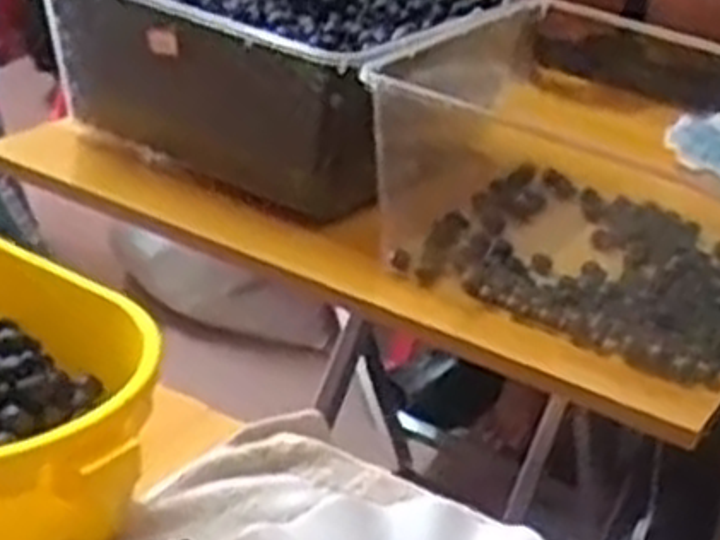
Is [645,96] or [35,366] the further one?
[645,96]

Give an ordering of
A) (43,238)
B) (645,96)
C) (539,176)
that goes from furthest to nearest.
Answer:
(43,238), (645,96), (539,176)

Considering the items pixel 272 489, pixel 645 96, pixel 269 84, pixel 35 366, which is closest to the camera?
pixel 35 366

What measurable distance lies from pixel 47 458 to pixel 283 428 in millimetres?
210

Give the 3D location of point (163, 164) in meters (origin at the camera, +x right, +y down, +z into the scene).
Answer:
(-0.154, -0.082, 1.002)

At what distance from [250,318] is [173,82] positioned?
0.83m

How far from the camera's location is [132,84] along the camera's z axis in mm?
1002

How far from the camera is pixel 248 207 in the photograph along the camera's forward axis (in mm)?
950

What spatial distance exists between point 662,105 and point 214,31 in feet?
1.75

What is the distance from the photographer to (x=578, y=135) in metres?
1.22

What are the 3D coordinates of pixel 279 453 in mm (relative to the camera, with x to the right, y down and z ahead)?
(-42, 98, 657)

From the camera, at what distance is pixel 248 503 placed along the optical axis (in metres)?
0.62

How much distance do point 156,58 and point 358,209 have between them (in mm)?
191

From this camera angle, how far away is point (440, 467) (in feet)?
4.95

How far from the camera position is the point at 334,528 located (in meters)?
0.58

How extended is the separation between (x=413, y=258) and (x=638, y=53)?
49.4 centimetres

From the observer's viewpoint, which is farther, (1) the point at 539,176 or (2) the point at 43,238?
(2) the point at 43,238

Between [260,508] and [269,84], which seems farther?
[269,84]

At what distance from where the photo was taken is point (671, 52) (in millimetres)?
1215

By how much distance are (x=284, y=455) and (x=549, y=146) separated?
65.4cm

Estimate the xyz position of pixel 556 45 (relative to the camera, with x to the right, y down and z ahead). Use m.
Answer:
(0.204, -0.232, 1.277)

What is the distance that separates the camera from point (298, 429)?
678mm

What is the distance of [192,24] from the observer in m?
0.91
